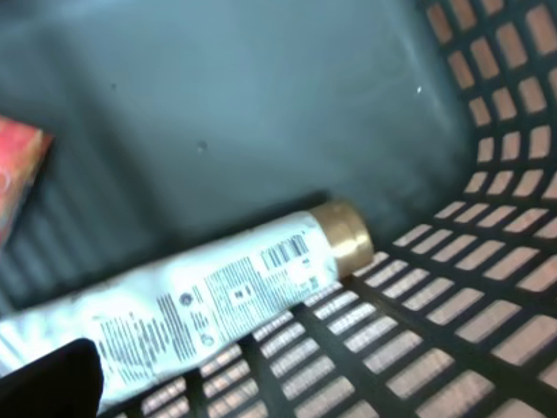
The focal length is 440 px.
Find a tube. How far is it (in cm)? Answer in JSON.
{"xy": [161, 316], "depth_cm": 23.8}
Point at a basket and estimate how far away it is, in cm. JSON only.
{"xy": [508, 99], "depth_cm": 28.6}
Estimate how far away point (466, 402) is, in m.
0.15
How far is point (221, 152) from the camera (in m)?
0.28
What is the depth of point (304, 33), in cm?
29.9
